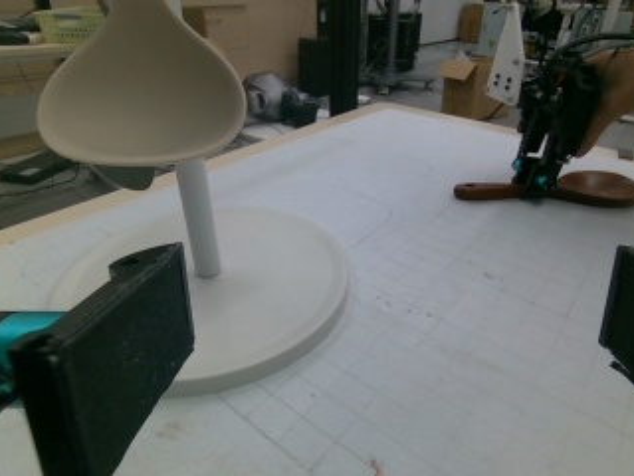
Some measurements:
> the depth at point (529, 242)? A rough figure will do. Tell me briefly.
About 15 inches.
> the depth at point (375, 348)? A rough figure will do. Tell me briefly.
About 11 inches.
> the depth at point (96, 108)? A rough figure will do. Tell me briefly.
About 8 inches.
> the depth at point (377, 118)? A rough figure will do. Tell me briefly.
About 28 inches.
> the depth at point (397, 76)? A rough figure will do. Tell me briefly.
About 148 inches.
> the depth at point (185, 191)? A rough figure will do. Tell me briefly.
About 11 inches.
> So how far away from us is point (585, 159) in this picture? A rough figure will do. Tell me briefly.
About 22 inches from the camera.
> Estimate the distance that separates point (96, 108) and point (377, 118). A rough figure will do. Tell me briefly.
23 inches
